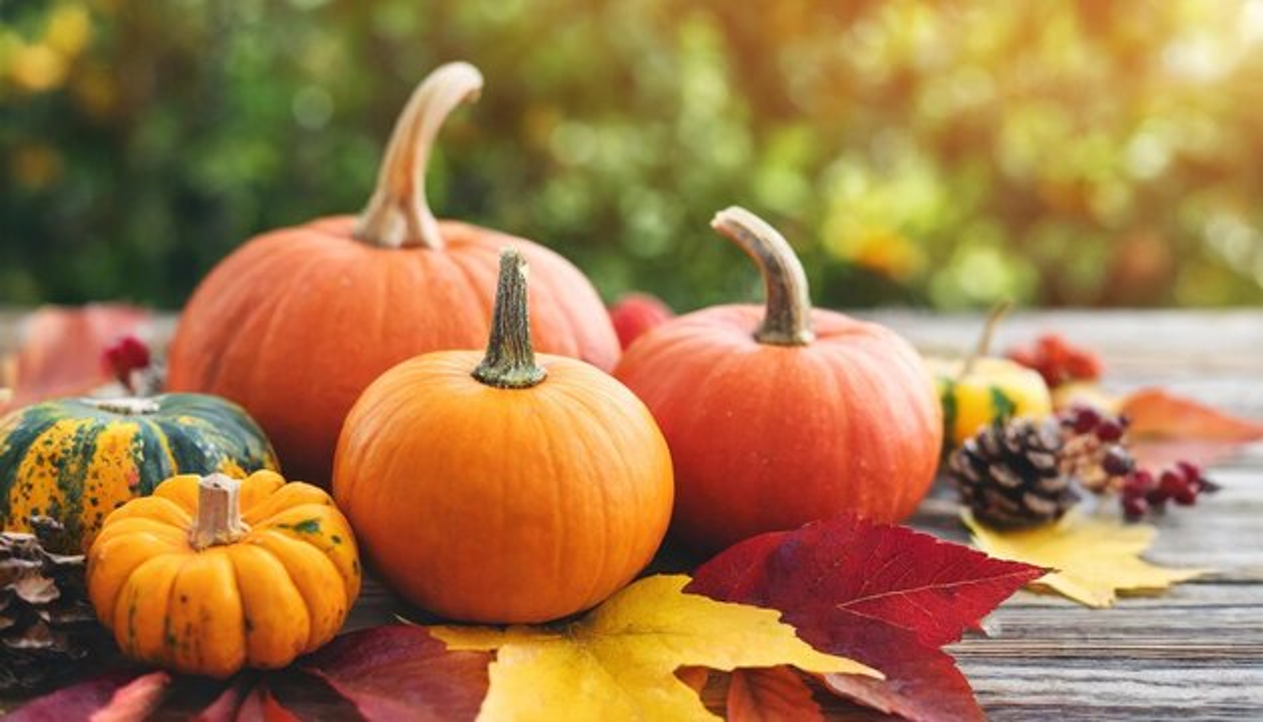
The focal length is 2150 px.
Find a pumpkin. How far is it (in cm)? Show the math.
Pixel: (365, 297)
Edge pixels: (169, 386), (538, 245)
Apparent size = √((538 - 169)² + (386 - 245)²) = 395 px
Actual size ≈ 15.3 cm
Depth = focal length · actual size / apparent size = 2150 · 15.3 / 395 = 83.3 cm
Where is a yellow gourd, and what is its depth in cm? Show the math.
Pixel: (223, 572)
Edge pixels: (89, 584), (357, 562)
Apparent size = √((357 - 89)² + (584 - 562)²) = 269 px
Actual size ≈ 8.6 cm
Depth = focal length · actual size / apparent size = 2150 · 8.6 / 269 = 68.7 cm
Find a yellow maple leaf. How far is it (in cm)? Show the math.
Pixel: (1083, 556)
Edge pixels: (965, 524), (1203, 572)
Apparent size = √((1203 - 965)² + (572 - 524)²) = 243 px
Actual size ≈ 9.3 cm
Depth = focal length · actual size / apparent size = 2150 · 9.3 / 243 = 82.3 cm
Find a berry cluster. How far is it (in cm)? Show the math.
Pixel: (1121, 468)
Edge pixels: (1061, 428), (1191, 504)
Apparent size = √((1191 - 1061)² + (504 - 428)²) = 151 px
Actual size ≈ 6.2 cm
Depth = focal length · actual size / apparent size = 2150 · 6.2 / 151 = 88.3 cm
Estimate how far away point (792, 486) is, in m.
0.779
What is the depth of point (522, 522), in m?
0.710
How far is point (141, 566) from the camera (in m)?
0.680
